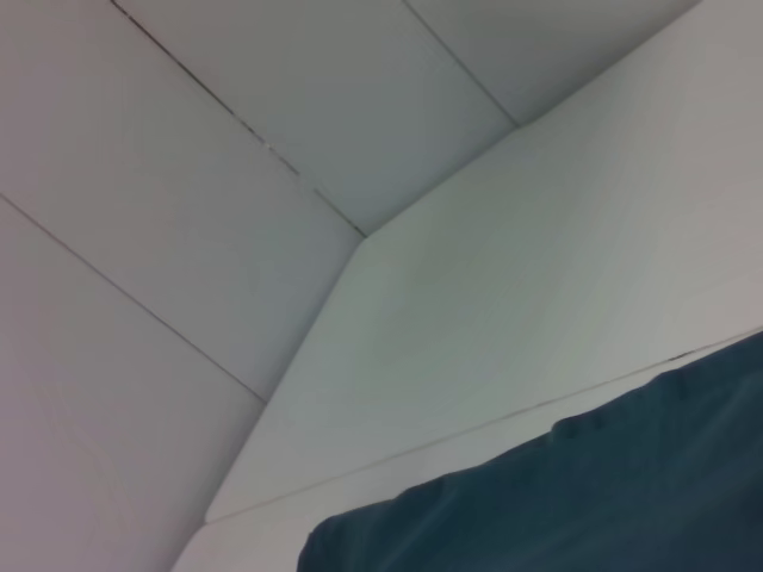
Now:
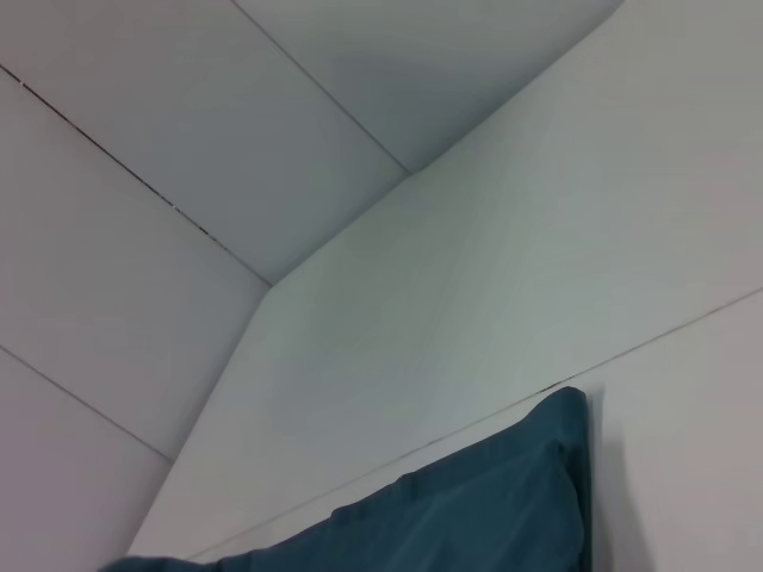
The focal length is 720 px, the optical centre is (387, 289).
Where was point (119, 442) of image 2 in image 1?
[217, 379]
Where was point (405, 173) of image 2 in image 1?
[513, 125]
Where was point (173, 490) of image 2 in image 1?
[266, 428]
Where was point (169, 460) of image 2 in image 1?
[262, 401]
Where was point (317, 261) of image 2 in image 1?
[413, 213]
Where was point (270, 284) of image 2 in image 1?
[364, 234]
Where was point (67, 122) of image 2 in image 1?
[176, 62]
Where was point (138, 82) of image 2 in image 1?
[248, 23]
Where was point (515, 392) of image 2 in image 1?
[640, 358]
